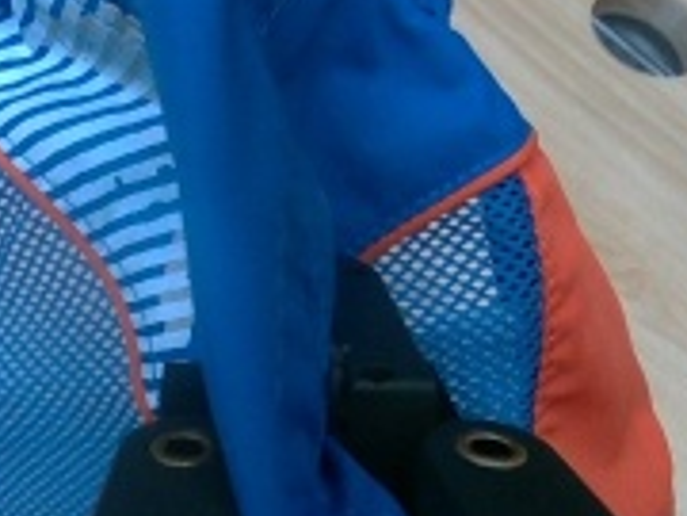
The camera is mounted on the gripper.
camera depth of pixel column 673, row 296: 32 cm.
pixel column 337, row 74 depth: 13 cm.
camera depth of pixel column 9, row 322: 12 cm.
